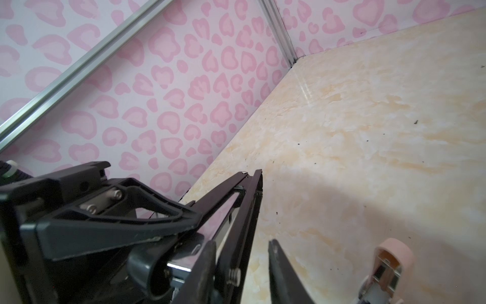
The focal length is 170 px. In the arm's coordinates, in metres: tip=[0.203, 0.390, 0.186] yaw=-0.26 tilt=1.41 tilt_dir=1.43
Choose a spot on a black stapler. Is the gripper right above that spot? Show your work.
Black stapler: pixel (247, 205)
Where the gripper would land: below the picture
Offset right in the picture: about -0.008 m
Offset up in the picture: about 0.043 m
Picture right, in the arm's axes = (cos(yaw), sin(yaw)) = (cos(-0.26), sin(-0.26)) = (0.966, -0.257)
Picture up, in the arm's axes = (-sin(yaw), cos(yaw)) = (0.257, 0.966)
Move = offset right * picture right + offset up * picture up = -0.008 * (0.966, -0.257) + 0.043 * (0.257, 0.966) = (0.003, 0.044) m
Goal = tip + move = (0.203, 0.390) + (0.003, 0.044) = (0.206, 0.434) m
Distance to move = sqrt(0.003^2 + 0.044^2) = 0.044 m
Lined up (within 0.02 m)? 0.044 >= 0.02, so no
